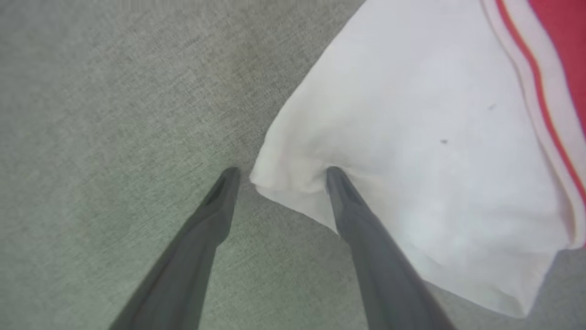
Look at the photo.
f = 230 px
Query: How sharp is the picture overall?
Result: The picture is rather soft and blurry, with little fine detail.
Query: The spot at column 412, row 137 is how far from the camera? In cm, please. Digits only.
Result: 9.5
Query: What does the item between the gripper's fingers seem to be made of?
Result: Soft fabric
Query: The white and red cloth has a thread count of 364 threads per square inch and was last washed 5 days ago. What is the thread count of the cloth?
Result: The cloth has a thread count of 364 threads per square inch.
Query: Judging from the image, how far is the spot at column 412, row 137 from point column 174, row 94? In cm, please. Digits only.
Result: 10.3
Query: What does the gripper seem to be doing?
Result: It seems to be picking up or moving a piece of cloth by its corner.
